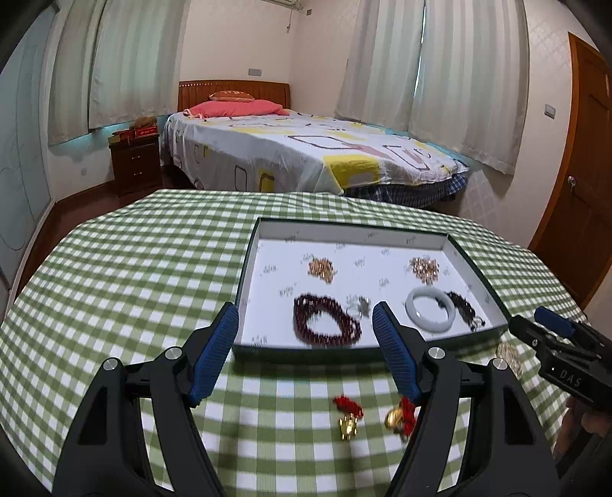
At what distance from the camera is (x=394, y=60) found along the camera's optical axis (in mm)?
1364

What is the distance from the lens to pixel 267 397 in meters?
0.164

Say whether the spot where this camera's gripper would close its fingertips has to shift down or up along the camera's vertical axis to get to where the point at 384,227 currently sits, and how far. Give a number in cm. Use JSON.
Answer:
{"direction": "up", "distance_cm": 6.5}

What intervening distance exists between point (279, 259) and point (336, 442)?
233 millimetres

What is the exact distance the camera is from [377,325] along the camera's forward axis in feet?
0.359

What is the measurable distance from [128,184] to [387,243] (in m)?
2.094

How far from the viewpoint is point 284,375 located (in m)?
0.184

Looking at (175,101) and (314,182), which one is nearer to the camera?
(314,182)

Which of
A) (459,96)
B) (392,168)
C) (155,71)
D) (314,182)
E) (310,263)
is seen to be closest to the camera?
(310,263)

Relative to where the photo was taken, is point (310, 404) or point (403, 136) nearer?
point (310, 404)

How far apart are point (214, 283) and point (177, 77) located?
2307mm

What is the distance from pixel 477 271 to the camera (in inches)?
11.31

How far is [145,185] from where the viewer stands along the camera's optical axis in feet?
5.460

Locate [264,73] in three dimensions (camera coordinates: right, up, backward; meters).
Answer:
(-0.485, 2.034, -2.183)

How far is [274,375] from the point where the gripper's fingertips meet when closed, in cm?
9.7

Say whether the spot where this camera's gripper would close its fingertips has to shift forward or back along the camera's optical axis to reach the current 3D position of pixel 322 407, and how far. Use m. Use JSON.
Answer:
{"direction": "forward", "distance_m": 0.031}

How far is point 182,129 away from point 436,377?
6.073ft

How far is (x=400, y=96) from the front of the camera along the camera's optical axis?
1.471 m

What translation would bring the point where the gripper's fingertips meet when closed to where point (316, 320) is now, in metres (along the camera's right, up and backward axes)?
(0.011, -0.042, -0.106)

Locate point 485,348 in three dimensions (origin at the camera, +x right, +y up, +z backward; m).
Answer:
(0.222, -0.126, -0.208)

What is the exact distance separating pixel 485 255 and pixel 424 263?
0.207 metres

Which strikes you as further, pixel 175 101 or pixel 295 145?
pixel 175 101

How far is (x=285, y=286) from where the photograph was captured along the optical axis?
0.274 m

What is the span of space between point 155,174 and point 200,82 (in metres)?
1.045

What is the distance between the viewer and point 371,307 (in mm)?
259

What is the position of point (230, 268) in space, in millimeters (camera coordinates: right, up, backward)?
(-97, -28, -291)

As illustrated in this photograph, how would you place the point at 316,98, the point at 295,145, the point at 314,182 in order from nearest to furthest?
the point at 314,182, the point at 295,145, the point at 316,98
